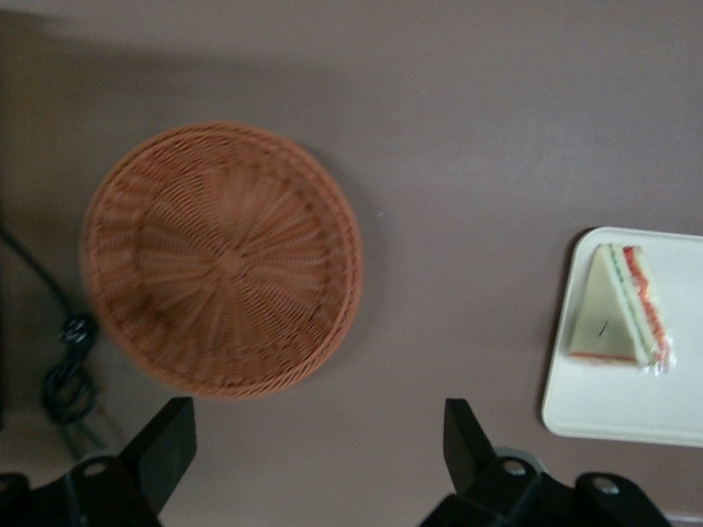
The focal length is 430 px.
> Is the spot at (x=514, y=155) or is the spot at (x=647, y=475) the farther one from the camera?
The spot at (x=647, y=475)
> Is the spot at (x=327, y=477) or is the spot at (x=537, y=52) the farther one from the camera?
The spot at (x=327, y=477)
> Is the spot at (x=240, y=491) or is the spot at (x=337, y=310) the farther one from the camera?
The spot at (x=240, y=491)
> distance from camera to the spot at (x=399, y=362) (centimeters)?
Approx. 52.3 cm
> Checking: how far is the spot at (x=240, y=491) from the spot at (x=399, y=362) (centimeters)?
Approx. 27.3 cm
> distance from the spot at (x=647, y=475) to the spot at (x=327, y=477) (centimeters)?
Approx. 42.0 cm
